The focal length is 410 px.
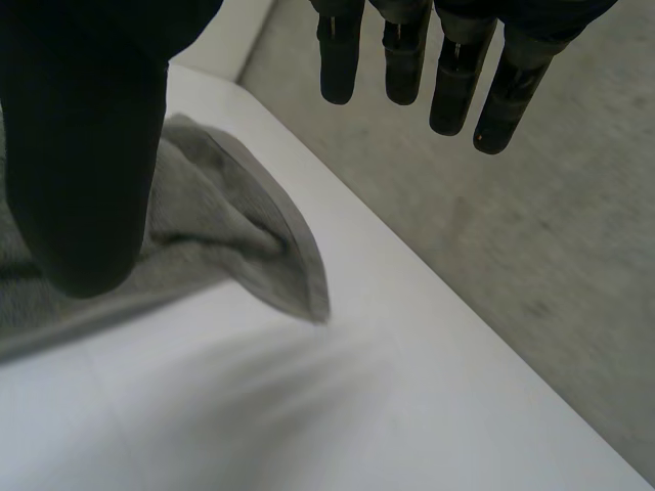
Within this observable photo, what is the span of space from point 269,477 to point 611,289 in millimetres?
511

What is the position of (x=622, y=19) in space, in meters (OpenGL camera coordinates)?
(0.383, 0.285, -0.513)

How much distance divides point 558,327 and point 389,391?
337 millimetres

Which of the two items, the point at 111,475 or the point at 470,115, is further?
the point at 470,115

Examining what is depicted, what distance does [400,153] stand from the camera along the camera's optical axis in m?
0.708

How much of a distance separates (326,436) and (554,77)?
1.837ft

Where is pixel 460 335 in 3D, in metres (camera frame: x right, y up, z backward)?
(0.185, -0.126, -0.546)

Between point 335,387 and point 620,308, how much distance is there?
42.7cm

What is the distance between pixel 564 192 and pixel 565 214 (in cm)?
3.0

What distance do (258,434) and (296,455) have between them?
0.100 feet

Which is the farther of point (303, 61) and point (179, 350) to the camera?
point (303, 61)

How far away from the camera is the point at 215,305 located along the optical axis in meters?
0.341

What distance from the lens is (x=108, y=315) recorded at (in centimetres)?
28.4

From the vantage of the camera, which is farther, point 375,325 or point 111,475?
point 375,325

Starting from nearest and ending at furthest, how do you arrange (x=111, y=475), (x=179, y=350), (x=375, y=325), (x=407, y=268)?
(x=111, y=475), (x=179, y=350), (x=375, y=325), (x=407, y=268)

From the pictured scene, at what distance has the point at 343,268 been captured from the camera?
1.679 ft

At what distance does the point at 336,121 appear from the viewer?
31.01 inches

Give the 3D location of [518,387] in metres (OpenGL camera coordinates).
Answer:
(0.256, -0.191, -0.526)

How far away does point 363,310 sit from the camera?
462 mm

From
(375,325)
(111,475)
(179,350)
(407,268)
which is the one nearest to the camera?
(111,475)

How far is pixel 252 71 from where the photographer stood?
0.919 m

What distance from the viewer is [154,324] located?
298 millimetres

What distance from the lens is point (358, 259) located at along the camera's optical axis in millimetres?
558
